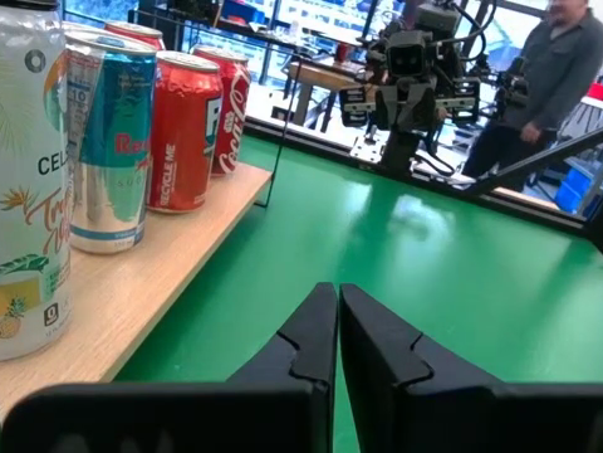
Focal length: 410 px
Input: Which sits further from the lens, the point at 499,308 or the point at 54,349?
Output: The point at 499,308
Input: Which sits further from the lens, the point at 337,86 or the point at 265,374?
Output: The point at 337,86
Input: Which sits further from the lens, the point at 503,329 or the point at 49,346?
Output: The point at 503,329
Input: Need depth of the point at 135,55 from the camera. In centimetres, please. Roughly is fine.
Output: Approximately 23 cm
